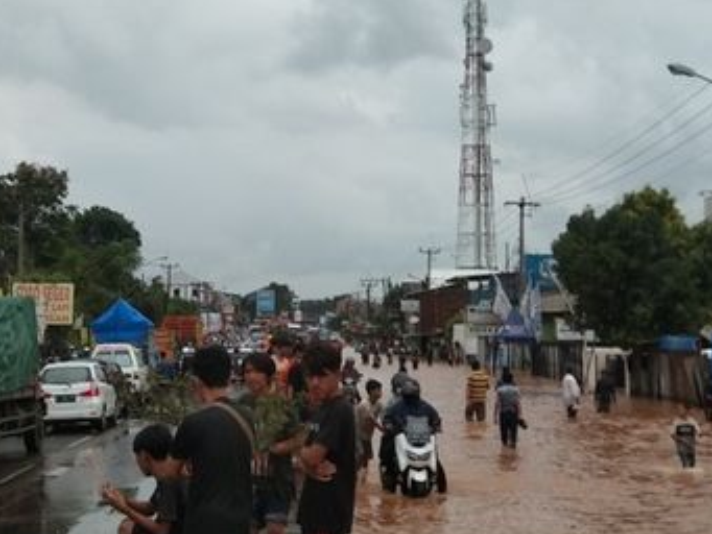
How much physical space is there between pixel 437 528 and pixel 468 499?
9.43ft

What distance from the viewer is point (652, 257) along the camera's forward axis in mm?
51310

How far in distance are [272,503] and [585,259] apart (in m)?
42.2

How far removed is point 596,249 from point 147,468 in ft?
151

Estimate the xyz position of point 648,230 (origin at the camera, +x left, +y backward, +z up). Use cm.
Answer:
(-1101, -5173, 140)

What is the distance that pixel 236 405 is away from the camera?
6.99 meters

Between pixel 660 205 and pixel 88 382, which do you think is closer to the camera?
pixel 88 382

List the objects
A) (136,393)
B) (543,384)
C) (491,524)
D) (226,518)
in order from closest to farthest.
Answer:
(226,518)
(491,524)
(136,393)
(543,384)

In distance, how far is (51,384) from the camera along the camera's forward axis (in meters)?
29.6

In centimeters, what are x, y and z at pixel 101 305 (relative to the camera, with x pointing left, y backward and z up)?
(1365, -7153, -208)

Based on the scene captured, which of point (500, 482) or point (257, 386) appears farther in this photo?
point (500, 482)

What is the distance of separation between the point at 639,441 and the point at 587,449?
3.03m

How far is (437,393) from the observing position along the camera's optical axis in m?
50.9

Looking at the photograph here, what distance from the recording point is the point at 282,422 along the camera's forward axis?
12342mm

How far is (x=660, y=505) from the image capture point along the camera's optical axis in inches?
713

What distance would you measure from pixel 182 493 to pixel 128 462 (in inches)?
648

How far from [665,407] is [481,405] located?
1273cm

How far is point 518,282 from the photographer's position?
8042cm

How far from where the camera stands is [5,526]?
598 inches

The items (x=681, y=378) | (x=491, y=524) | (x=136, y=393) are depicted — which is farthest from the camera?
(x=681, y=378)

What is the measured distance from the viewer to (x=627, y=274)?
51.0 meters

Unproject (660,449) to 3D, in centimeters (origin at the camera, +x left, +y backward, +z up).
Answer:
(-606, -2753, -364)

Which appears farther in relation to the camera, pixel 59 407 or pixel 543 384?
pixel 543 384
